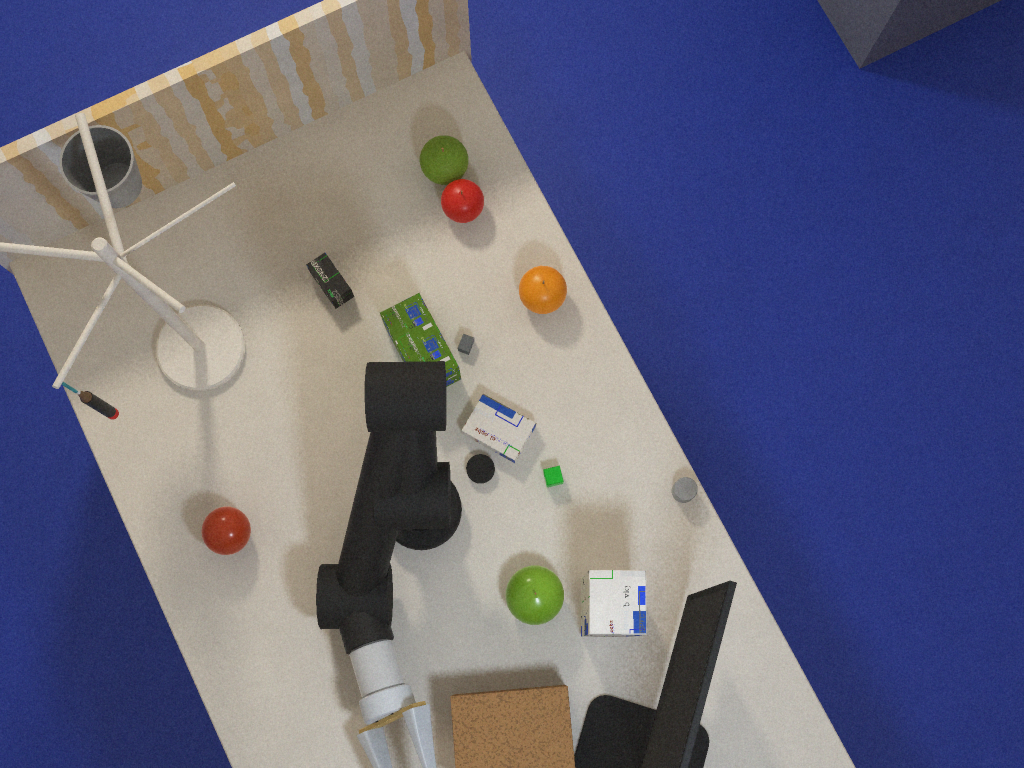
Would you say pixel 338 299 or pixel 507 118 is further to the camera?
pixel 507 118

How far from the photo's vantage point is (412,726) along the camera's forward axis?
1578 mm

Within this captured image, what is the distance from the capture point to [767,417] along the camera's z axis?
7.909ft

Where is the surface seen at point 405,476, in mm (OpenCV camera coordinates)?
(-132, 115, 1547)

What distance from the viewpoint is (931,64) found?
2.571 m

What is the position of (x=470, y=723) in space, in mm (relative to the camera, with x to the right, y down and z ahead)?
(-53, 437, 1607)

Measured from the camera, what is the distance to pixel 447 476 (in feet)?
5.155

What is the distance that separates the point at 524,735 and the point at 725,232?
48.59 inches

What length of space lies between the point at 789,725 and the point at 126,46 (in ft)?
6.128

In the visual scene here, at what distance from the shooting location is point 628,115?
254.5 centimetres

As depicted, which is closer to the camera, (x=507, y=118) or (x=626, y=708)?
(x=626, y=708)

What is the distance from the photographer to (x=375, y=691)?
1.613m

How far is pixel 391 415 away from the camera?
1.485 metres

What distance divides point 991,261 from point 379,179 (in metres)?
1.304

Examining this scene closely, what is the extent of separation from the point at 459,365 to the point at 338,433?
0.199 meters

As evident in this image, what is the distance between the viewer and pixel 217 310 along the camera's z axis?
5.942ft

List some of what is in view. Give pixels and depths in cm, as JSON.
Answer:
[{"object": "ball", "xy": [226, 530], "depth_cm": 169.1}, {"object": "cap", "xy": [480, 468], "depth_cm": 176.3}]

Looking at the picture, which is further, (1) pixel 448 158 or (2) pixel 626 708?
(1) pixel 448 158
